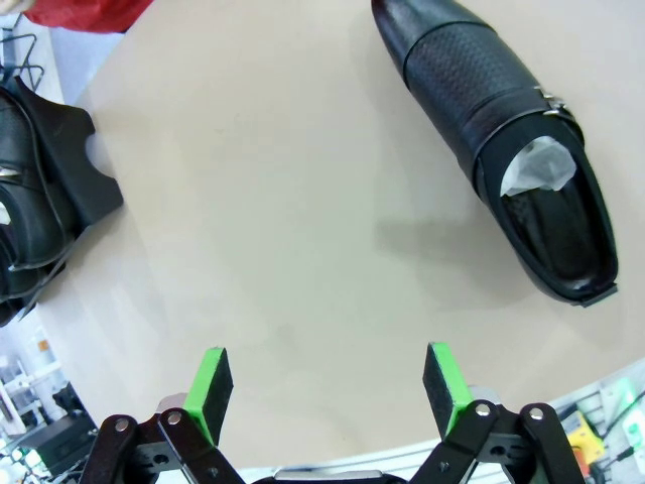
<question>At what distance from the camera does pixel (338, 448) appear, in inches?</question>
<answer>The depth is 15.2 inches.</answer>
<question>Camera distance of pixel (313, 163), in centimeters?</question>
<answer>The depth is 31.9 centimeters.</answer>
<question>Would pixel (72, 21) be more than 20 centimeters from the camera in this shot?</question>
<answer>Yes</answer>
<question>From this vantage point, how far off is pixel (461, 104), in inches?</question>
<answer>Maybe 7.9 inches.</answer>
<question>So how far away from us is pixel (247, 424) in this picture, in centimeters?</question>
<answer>Its depth is about 43.1 centimeters.</answer>
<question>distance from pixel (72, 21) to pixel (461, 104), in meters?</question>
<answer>Roughly 0.627 meters in a straight line.</answer>
